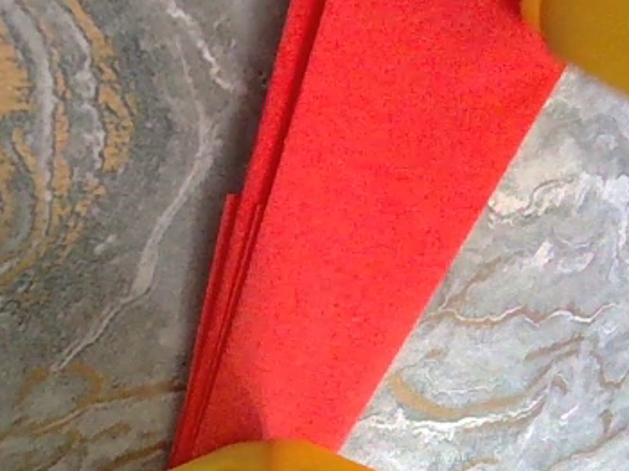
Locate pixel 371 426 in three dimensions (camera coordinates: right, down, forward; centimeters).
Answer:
(0.8, 2.9, 11.0)

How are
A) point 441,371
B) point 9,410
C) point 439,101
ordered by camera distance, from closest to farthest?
point 9,410
point 439,101
point 441,371

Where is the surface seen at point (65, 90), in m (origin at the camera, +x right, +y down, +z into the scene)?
(-0.024, -0.014, 0.065)

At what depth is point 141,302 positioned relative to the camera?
0.076 metres

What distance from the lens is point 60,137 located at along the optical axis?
65 mm

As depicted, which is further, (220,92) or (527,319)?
(527,319)

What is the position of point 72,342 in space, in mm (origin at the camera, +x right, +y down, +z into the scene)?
(-25, 11, 72)

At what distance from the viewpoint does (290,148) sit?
0.081 meters

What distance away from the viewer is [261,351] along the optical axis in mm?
87

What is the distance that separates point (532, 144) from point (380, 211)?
43 mm

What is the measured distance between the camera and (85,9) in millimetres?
64

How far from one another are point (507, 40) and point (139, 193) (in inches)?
2.25

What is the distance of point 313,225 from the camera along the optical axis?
0.087 meters

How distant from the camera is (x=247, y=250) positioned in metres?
0.082

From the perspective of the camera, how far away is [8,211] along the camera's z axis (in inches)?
2.50

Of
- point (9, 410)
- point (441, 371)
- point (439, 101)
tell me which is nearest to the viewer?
point (9, 410)

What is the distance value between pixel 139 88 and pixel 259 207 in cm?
2.0

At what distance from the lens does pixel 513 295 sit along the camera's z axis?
130 millimetres

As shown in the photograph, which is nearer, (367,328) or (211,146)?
(211,146)

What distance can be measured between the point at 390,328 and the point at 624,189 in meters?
0.076

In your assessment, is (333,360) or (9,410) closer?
(9,410)

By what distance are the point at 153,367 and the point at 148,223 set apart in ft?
0.056

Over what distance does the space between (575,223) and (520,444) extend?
4.6cm
